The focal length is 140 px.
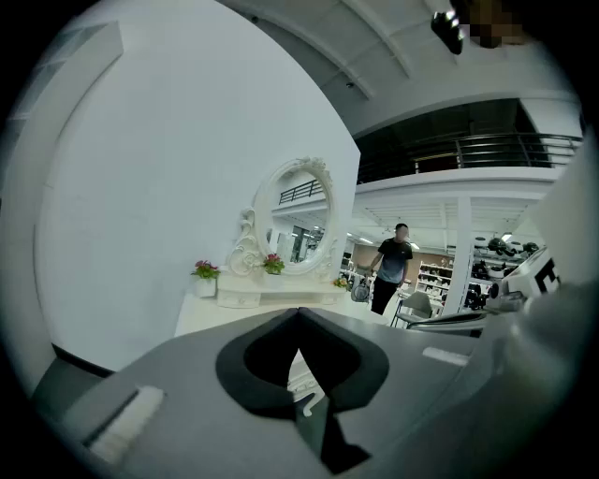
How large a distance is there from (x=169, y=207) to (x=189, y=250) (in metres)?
0.194

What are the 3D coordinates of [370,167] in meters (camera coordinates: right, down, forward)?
(2.009, -2.047, 3.559)

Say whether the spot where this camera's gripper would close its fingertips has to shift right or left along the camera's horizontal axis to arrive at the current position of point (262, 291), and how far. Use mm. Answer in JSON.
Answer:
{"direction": "left", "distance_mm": 158}

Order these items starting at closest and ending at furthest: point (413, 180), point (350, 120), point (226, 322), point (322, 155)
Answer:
1. point (226, 322)
2. point (322, 155)
3. point (413, 180)
4. point (350, 120)

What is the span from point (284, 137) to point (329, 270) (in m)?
0.862

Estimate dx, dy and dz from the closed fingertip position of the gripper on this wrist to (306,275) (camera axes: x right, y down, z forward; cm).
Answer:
(3.0, 16.1, 70.4)

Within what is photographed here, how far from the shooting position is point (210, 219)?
1.779 feet

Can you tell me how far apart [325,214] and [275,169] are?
17.15 inches

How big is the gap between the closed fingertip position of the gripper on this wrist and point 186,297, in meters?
0.590

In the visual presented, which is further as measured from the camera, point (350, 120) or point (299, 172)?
point (350, 120)

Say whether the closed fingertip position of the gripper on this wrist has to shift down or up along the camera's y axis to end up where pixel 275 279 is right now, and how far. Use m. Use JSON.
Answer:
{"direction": "down", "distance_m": 0.115}

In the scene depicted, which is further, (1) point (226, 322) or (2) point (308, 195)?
(2) point (308, 195)

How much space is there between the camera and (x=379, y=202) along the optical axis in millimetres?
3205

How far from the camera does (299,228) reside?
81.9cm

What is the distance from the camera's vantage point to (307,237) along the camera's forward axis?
0.857m

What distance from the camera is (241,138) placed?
22.36 inches

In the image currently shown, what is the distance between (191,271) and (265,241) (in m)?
0.352

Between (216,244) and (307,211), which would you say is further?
(307,211)

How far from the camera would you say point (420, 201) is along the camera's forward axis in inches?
98.55

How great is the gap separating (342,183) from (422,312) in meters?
2.377

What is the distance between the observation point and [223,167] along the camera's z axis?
0.545 m

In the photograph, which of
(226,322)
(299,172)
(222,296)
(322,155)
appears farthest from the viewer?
(322,155)

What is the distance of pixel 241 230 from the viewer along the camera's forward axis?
62.9cm

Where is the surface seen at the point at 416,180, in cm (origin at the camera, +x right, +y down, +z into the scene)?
(233.7, -118.5, 222.9)

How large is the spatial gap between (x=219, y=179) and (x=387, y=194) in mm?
3354

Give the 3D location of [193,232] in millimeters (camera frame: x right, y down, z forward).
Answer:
(-443, -28, 505)

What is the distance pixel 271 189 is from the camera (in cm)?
65.1
